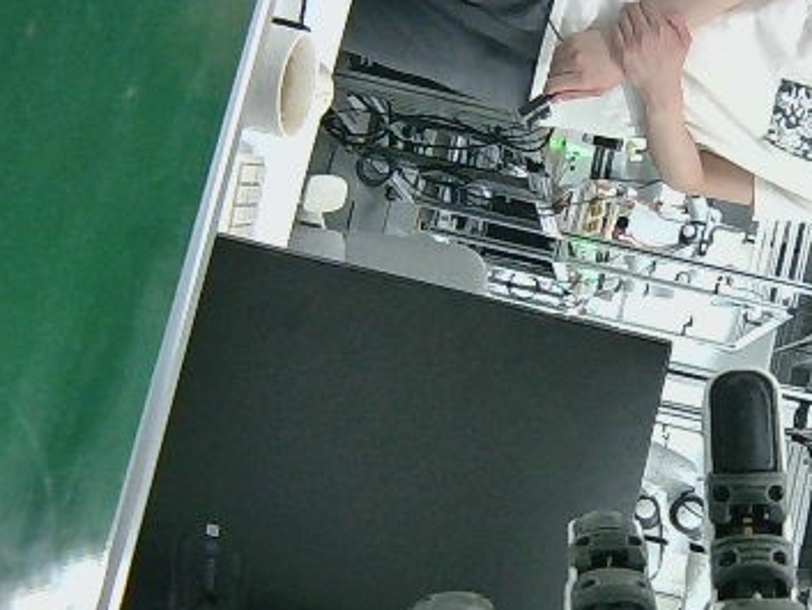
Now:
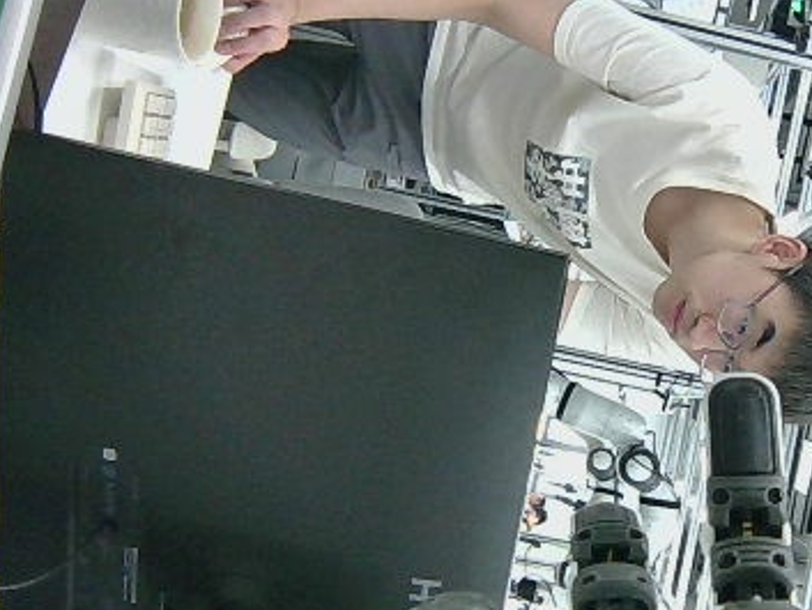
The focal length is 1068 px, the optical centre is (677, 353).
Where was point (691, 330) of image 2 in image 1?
hidden
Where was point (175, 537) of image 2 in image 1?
out of view
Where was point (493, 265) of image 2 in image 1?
[596, 349]
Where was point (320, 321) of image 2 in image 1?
[425, 402]
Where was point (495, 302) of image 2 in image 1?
[597, 385]
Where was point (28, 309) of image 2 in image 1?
hidden
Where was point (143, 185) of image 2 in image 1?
[257, 268]
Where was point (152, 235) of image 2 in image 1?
[264, 318]
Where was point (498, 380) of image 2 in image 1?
[597, 462]
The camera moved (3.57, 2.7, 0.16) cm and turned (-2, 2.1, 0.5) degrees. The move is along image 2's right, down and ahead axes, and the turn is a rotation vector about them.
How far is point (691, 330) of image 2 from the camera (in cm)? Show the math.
In image 1: hidden, so can't triangulate
Depth: about 133.7 cm
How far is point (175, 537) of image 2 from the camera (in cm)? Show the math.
In image 1: out of view, so can't triangulate
Depth: about 65.1 cm
